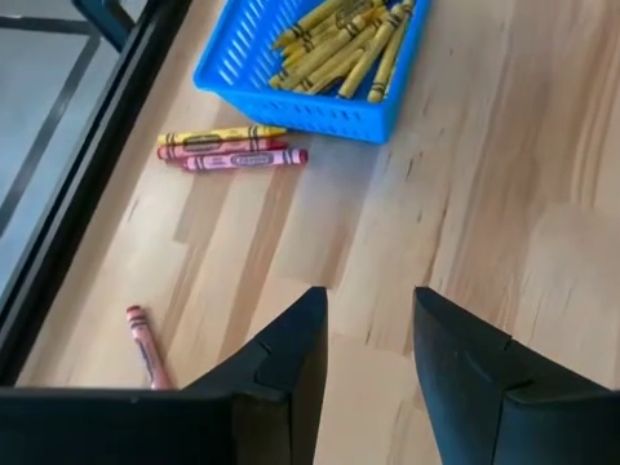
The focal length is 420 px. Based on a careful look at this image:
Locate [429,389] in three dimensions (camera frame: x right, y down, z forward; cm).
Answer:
(2.5, 3.3, 8.7)

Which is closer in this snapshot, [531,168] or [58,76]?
[531,168]

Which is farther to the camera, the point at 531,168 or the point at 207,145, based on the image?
the point at 207,145

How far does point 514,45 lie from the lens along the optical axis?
0.246 m

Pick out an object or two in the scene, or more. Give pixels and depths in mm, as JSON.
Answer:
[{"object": "blue basket", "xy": [306, 105], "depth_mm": 210}, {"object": "red crayon", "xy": [230, 146], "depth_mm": 273}]

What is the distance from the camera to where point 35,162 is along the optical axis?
5.395ft

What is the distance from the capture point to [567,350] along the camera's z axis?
0.611 feet

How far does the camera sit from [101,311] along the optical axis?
10.62 inches

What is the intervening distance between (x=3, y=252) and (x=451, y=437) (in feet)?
6.021

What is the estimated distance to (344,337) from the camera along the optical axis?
22.0cm

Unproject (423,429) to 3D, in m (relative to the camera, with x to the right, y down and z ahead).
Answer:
(0.054, 0.094, 0.194)

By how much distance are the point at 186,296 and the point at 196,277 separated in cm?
1.3

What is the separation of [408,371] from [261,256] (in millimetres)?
105

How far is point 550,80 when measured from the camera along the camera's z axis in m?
0.232

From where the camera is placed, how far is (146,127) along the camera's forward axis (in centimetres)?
31.0

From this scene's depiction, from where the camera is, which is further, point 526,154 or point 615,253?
point 526,154

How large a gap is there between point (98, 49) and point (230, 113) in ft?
5.908

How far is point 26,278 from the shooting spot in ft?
0.894
